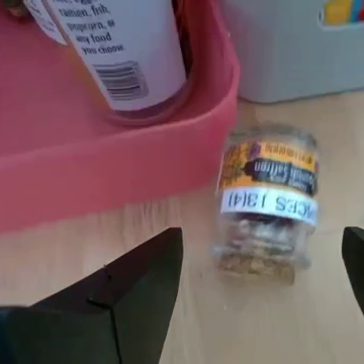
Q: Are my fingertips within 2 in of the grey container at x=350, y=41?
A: no
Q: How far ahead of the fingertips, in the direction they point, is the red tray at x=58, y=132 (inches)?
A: Approx. 2.6 in.
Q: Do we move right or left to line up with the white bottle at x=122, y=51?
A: Confirmed: left.
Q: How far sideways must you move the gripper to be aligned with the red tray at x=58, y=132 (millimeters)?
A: My estimate is 98 mm to the left.
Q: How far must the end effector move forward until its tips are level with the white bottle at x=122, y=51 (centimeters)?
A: 4.0 cm ahead.
